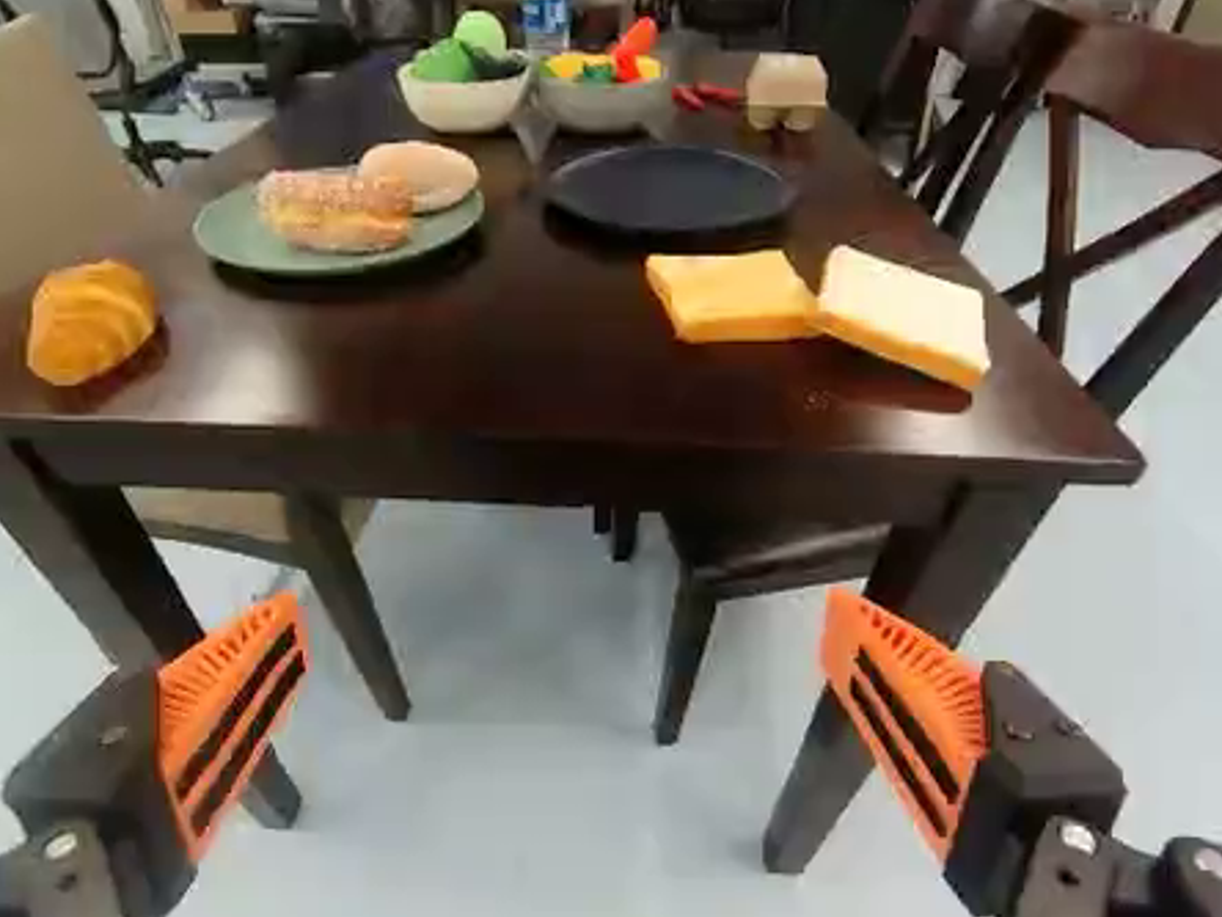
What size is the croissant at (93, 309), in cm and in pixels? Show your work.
True size ≈ 7.9 cm
Edges: (93, 262), (93, 381)
Size in the image = 381 - 262 = 119 px
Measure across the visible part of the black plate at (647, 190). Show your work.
True size ≈ 24.3 cm
Edges: (546, 190), (791, 190)
Size in the image = 791 - 546 = 245 px
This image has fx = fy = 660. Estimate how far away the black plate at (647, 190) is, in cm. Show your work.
Distance from the camera = focal length * true size / size in the image = 660 * 24.3 / 245 = 65.5 cm
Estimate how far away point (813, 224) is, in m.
0.617
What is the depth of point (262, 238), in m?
0.583
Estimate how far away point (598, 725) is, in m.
0.973
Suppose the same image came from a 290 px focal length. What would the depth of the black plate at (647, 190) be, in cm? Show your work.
Distance from the camera = focal length * true size / size in the image = 290 * 24.3 / 245 = 28.8 cm
